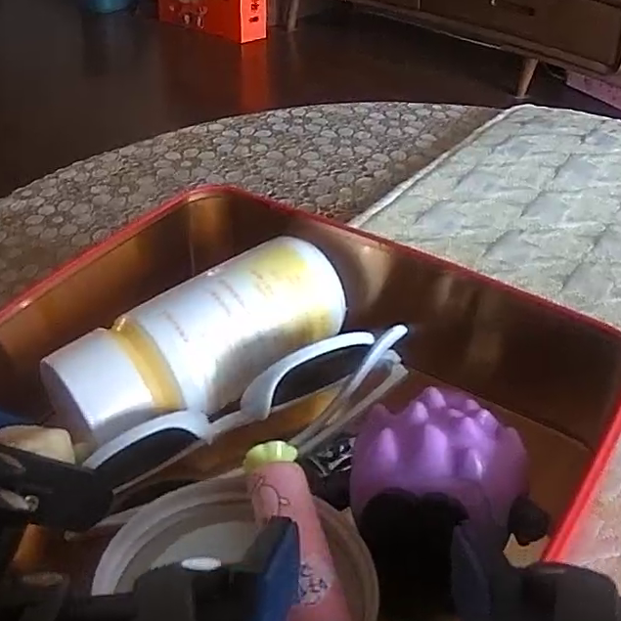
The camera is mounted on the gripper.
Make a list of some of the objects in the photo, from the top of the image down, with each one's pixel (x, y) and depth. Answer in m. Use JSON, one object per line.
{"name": "white plastic bottle", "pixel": [198, 345], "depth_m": 0.229}
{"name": "white sunglasses", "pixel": [365, 367], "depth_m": 0.235}
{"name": "purple toy figure", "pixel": [429, 467], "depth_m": 0.191}

